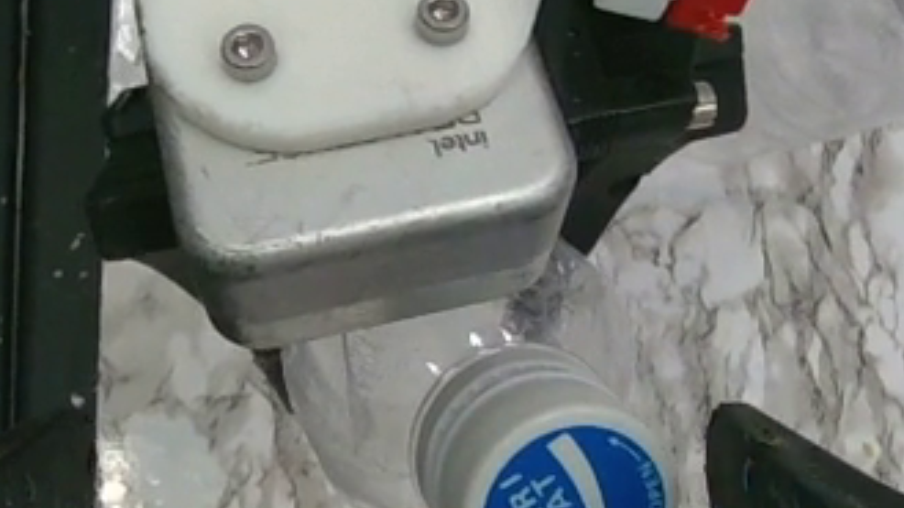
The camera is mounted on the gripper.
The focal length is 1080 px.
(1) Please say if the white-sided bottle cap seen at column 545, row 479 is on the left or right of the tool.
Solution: It's right for the white-sided bottle cap seen at column 545, row 479.
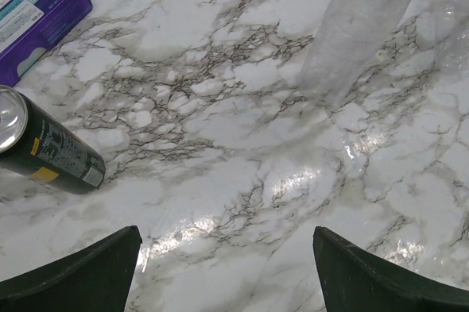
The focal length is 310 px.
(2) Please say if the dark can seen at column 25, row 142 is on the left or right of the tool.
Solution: It's left for the dark can seen at column 25, row 142.
